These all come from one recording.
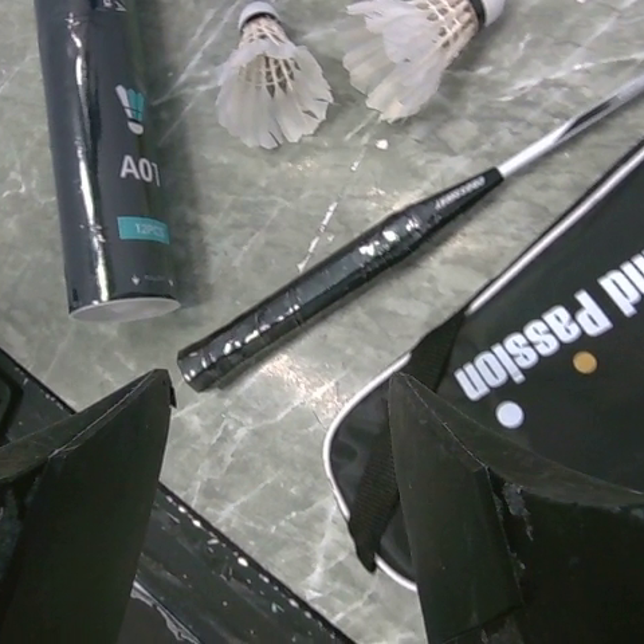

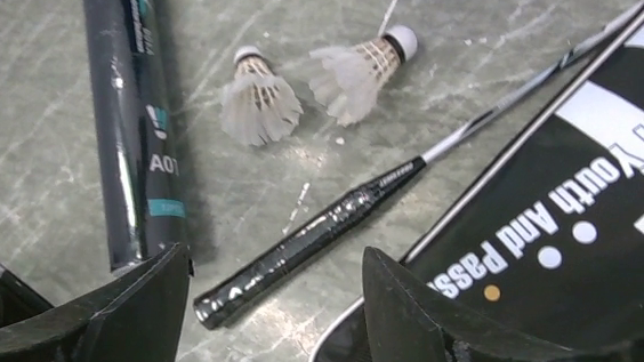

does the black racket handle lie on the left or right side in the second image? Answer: left
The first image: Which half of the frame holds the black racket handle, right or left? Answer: left
